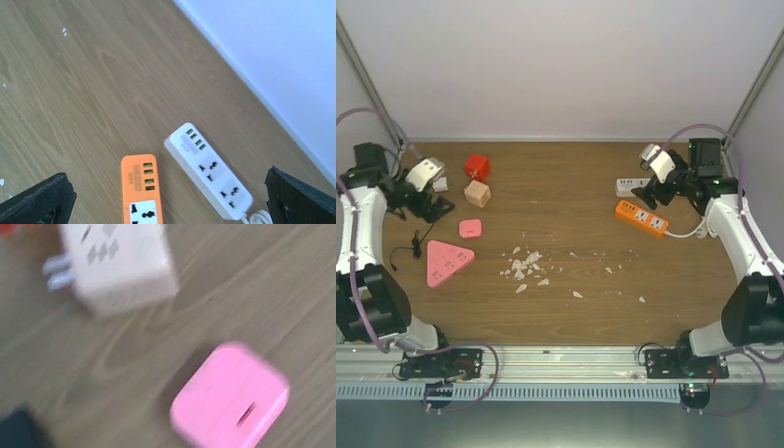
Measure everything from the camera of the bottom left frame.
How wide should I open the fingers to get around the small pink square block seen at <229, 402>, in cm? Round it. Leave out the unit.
6

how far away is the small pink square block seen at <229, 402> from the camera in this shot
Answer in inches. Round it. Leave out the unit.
11

